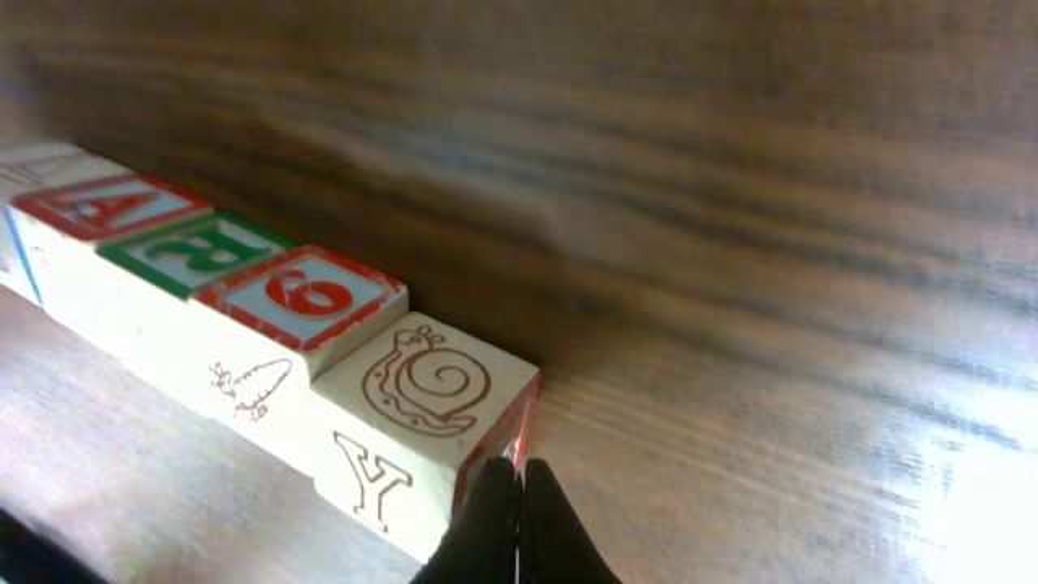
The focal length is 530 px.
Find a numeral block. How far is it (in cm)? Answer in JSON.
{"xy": [286, 317], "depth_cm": 9.4}
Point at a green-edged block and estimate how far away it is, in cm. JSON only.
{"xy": [203, 249], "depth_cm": 11.2}
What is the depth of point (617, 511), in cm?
11.1
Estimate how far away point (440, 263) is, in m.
0.107
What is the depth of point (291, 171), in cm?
11.6
